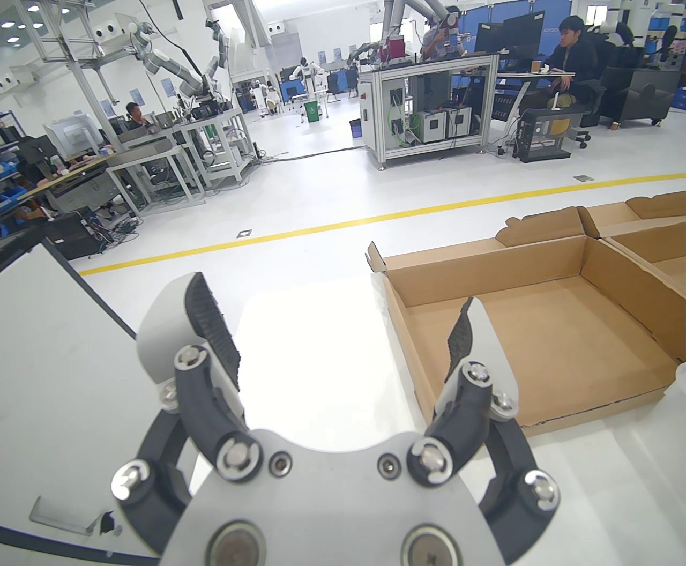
Give the depth of the spot at pixel (329, 26) relative to the camera. (Unit: feet) Just the number.
17
If I'm looking through this camera, how far away is the spot at pixel (133, 248) in feet? Just the number.
8
Give the 3D distance separating the spot at pixel (363, 19) and the spot at pixel (103, 280). (Unit: feet) Just the number.
22
Let me know the depth of the spot at pixel (363, 19). (Unit: feet) Just the number.
16
